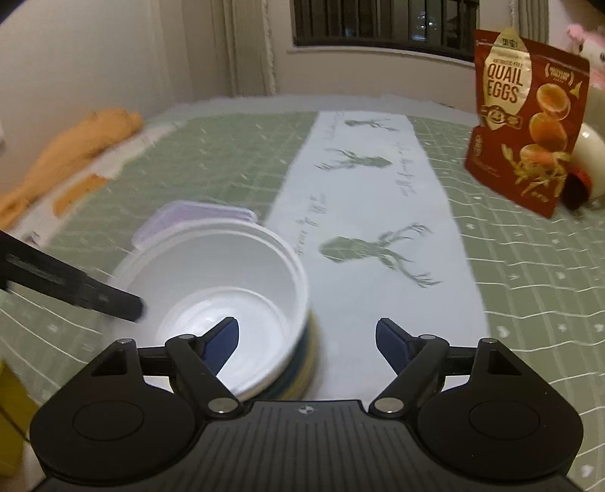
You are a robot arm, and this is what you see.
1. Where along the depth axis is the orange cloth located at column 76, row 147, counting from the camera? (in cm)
Roughly 76.4 cm
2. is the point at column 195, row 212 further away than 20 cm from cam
Yes
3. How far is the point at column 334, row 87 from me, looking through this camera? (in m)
Roughly 1.859 m
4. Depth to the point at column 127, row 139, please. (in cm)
Roughly 93.4 cm
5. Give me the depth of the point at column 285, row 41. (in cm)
Roughly 170.5 cm
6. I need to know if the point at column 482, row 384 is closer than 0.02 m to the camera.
No
